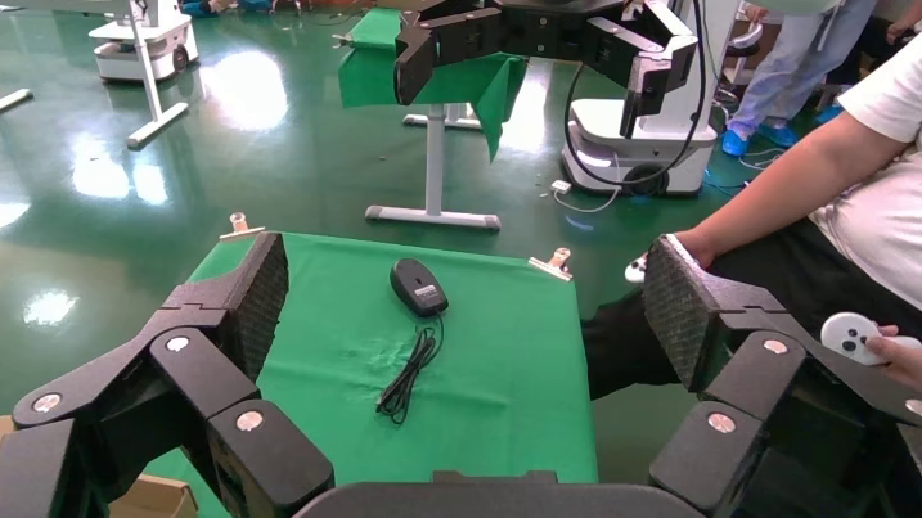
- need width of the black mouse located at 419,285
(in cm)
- About 6.3 cm.
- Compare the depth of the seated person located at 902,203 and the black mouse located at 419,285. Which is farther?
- The black mouse is the farther one.
